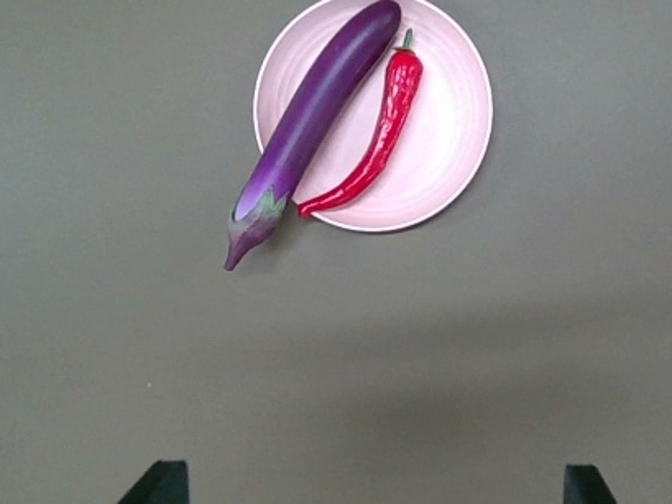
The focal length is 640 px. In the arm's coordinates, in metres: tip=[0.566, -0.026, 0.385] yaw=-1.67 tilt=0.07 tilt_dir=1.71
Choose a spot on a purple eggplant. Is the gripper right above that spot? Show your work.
Purple eggplant: pixel (360, 41)
Where the gripper would land: (438, 261)
Error right in the picture: about -0.058 m
Error up in the picture: about 0.180 m
Picture right, in the arm's axes = (cos(yaw), sin(yaw)) = (cos(-1.67), sin(-1.67)) = (-0.099, -0.995)
Picture up, in the arm's axes = (-sin(yaw), cos(yaw)) = (0.995, -0.099)
Move = error right * picture right + error up * picture up = -0.058 * (-0.099, -0.995) + 0.180 * (0.995, -0.099) = (0.185, 0.040) m
Goal = tip + move = (0.566, -0.026) + (0.185, 0.040) = (0.751, 0.014) m
Distance to move = sqrt(0.185^2 + 0.040^2) = 0.189 m
Lined up (within 0.02 m)? 0.189 >= 0.02, so no
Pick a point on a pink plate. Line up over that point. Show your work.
Pink plate: pixel (441, 148)
Where the gripper would land: (438, 261)
Error right in the picture: about 0.003 m
Error up in the picture: about 0.097 m
Picture right, in the arm's axes = (cos(yaw), sin(yaw)) = (cos(-1.67), sin(-1.67)) = (-0.099, -0.995)
Picture up, in the arm's axes = (-sin(yaw), cos(yaw)) = (0.995, -0.099)
Move = error right * picture right + error up * picture up = 0.003 * (-0.099, -0.995) + 0.097 * (0.995, -0.099) = (0.096, -0.013) m
Goal = tip + move = (0.566, -0.026) + (0.096, -0.013) = (0.662, -0.039) m
Distance to move = sqrt(0.096^2 + (-0.013)^2) = 0.097 m
Already lined up (within 0.02 m)? 0.097 >= 0.02, so no
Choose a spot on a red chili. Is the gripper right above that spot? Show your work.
Red chili: pixel (405, 66)
Where the gripper would land: (438, 261)
Error right in the picture: about -0.024 m
Error up in the picture: about 0.162 m
Picture right, in the arm's axes = (cos(yaw), sin(yaw)) = (cos(-1.67), sin(-1.67)) = (-0.099, -0.995)
Picture up, in the arm's axes = (-sin(yaw), cos(yaw)) = (0.995, -0.099)
Move = error right * picture right + error up * picture up = -0.024 * (-0.099, -0.995) + 0.162 * (0.995, -0.099) = (0.164, 0.008) m
Goal = tip + move = (0.566, -0.026) + (0.164, 0.008) = (0.730, -0.018) m
Distance to move = sqrt(0.164^2 + 0.008^2) = 0.164 m
Lined up (within 0.02 m)? 0.164 >= 0.02, so no
